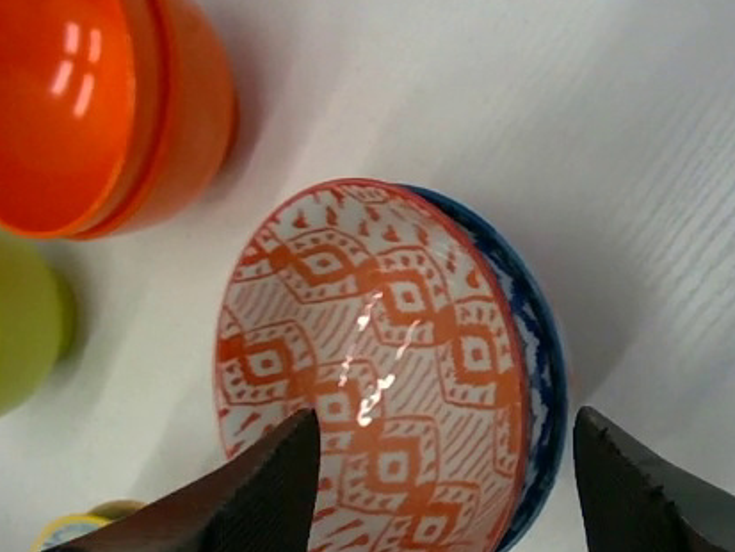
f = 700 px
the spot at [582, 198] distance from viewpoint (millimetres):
224
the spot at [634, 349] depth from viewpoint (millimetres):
214
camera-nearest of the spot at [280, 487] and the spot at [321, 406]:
spot at [280, 487]
